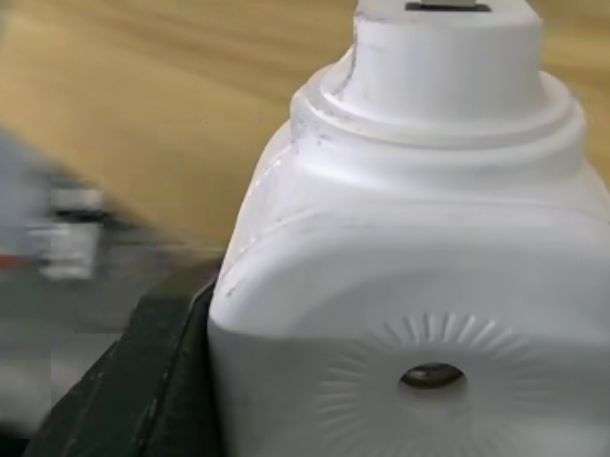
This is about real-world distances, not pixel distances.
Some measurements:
The spot at 411,46 from the spot at 471,176, distance? Use a full sentence.
In the real scene, the spot at 411,46 and the spot at 471,176 are separated by 1.5cm, point to point.
What depth would a depth sensor at the camera report for the spot at 569,156? Use a full sentence.
Measured from the camera, the spot at 569,156 is 7.2cm away.
Find the distance between the spot at 528,15 and the camera. Use a full sentence.
The spot at 528,15 lies at roughly 6.8cm from the camera.
How far away does the spot at 329,267 sit from the point where this was shot? Use a full sentence.
Relative to the camera, the spot at 329,267 sits at a depth of 6.8cm.
What's the straight distance from the spot at 528,15 over to the spot at 247,421? Use a full sentence.
The distance separating the spot at 528,15 and the spot at 247,421 is roughly 5.8cm.
What's the depth of the spot at 247,421 in this frame? Use a full sentence.
The camera depth at the spot at 247,421 is 7.9cm.
Less than 3cm between the lens and the spot at 316,327? Reply YES or NO.
NO
